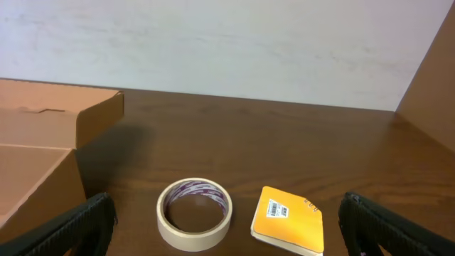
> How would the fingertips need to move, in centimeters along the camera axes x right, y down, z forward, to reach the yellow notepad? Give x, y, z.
(7.7, 7.9, 18.3)
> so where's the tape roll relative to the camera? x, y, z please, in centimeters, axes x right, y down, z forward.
(-3.9, 10.9, 29.5)
